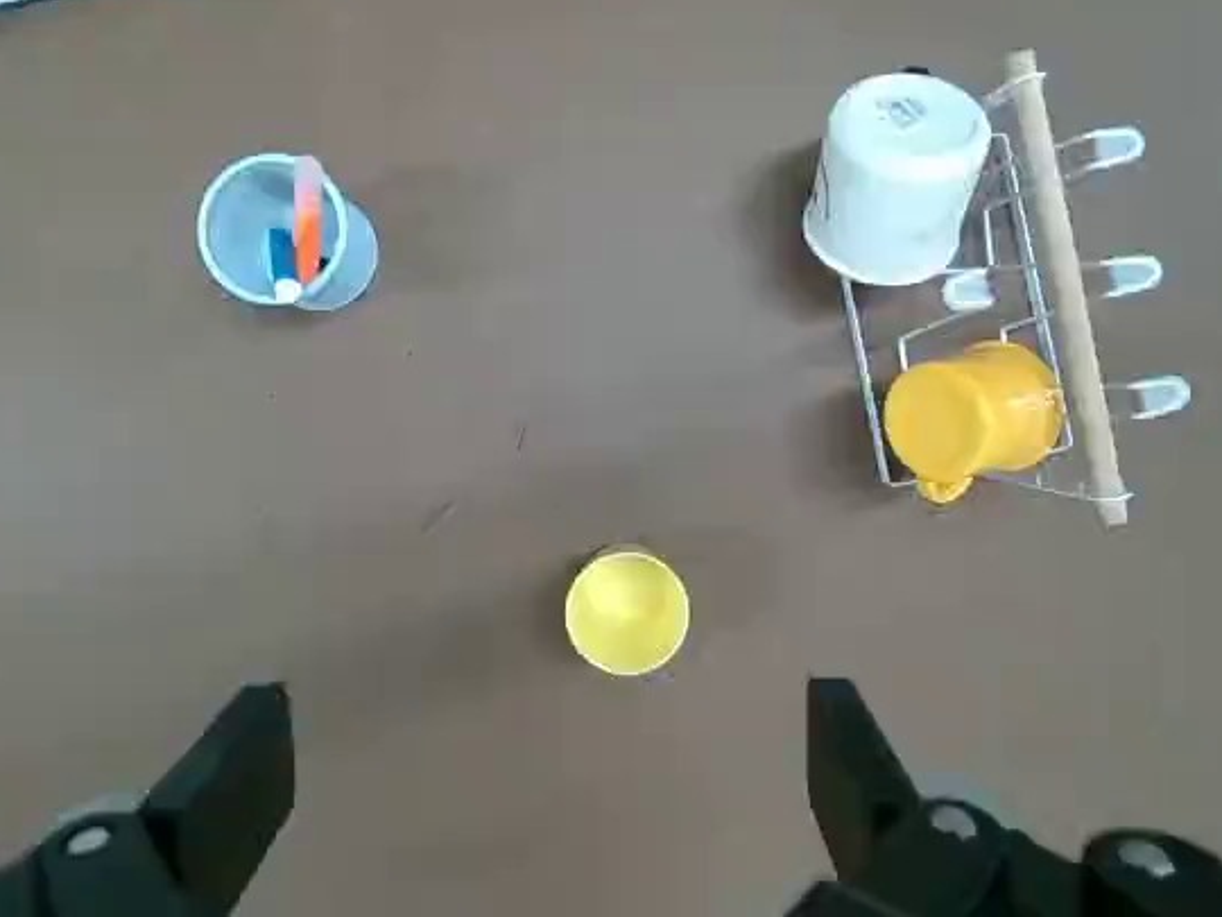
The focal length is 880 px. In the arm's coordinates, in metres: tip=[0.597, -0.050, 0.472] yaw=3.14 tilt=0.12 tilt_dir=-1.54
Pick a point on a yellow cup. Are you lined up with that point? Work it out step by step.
Yellow cup: at (630, 612)
Where the gripper would land: (598, 459)
Error right in the picture ≈ 0.020 m
Error up in the picture ≈ -0.098 m
Picture right, in the arm's axes = (cos(yaw), sin(yaw)) = (cos(3.14), sin(3.14)) = (-1.000, 0.002)
Picture up, in the arm's axes = (-sin(yaw), cos(yaw)) = (-0.002, -1.000)
Move = error right · picture right + error up · picture up = 0.020 · (-1.000, 0.002) + (-0.098) · (-0.002, -1.000) = (-0.020, 0.098) m
Target = tip + move = (0.597, -0.050) + (-0.020, 0.098) = (0.577, 0.048) m
Length of the move = √((-0.020)² + 0.098²) = 0.100 m
Lined up (within 0.02 m)? 0.100 ≥ 0.02, so no
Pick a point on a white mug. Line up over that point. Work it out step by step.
White mug: at (897, 177)
Where the gripper would land: (598, 459)
Error right in the picture ≈ 0.160 m
Error up in the picture ≈ 0.160 m
Picture right, in the arm's axes = (cos(yaw), sin(yaw)) = (cos(3.14), sin(3.14)) = (-1.000, 0.002)
Picture up, in the arm's axes = (-sin(yaw), cos(yaw)) = (-0.002, -1.000)
Move = error right · picture right + error up · picture up = 0.160 · (-1.000, 0.002) + 0.160 · (-0.002, -1.000) = (-0.160, -0.160) m
Target = tip + move = (0.597, -0.050) + (-0.160, -0.160) = (0.437, -0.210) m
Length of the move = √((-0.160)² + (-0.160)²) = 0.226 m
Lined up before the move (within 0.02 m)? 0.226 ≥ 0.02, so no
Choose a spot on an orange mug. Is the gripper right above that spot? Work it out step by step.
Orange mug: at (974, 413)
Where the gripper would land: (598, 459)
Error right in the picture ≈ 0.200 m
Error up in the picture ≈ 0.036 m
Picture right, in the arm's axes = (cos(yaw), sin(yaw)) = (cos(3.14), sin(3.14)) = (-1.000, 0.002)
Picture up, in the arm's axes = (-sin(yaw), cos(yaw)) = (-0.002, -1.000)
Move = error right · picture right + error up · picture up = 0.200 · (-1.000, 0.002) + 0.036 · (-0.002, -1.000) = (-0.200, -0.036) m
Target = tip + move = (0.597, -0.050) + (-0.200, -0.036) = (0.397, -0.086) m
Length of the move = √((-0.200)² + (-0.036)²) = 0.203 m
Lined up (within 0.02 m)? 0.203 ≥ 0.02, so no
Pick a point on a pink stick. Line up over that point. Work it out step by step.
Pink stick: at (308, 225)
Where the gripper would land: (598, 459)
Error right in the picture ≈ -0.173 m
Error up in the picture ≈ 0.152 m
Picture right, in the arm's axes = (cos(yaw), sin(yaw)) = (cos(3.14), sin(3.14)) = (-1.000, 0.002)
Picture up, in the arm's axes = (-sin(yaw), cos(yaw)) = (-0.002, -1.000)
Move = error right · picture right + error up · picture up = -0.173 · (-1.000, 0.002) + 0.152 · (-0.002, -1.000) = (0.173, -0.152) m
Target = tip + move = (0.597, -0.050) + (0.173, -0.152) = (0.770, -0.202) m
Length of the move = √(0.173² + (-0.152)²) = 0.230 m
Lined up before the move (within 0.02 m)? 0.230 ≥ 0.02, so no
